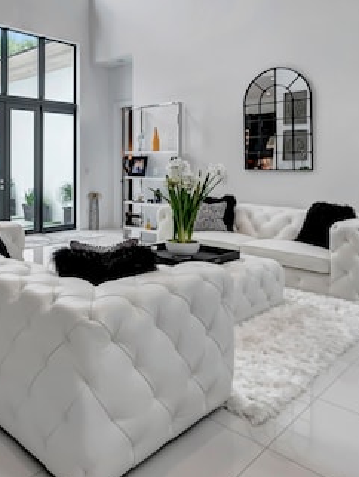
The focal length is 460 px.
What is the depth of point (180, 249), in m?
3.404
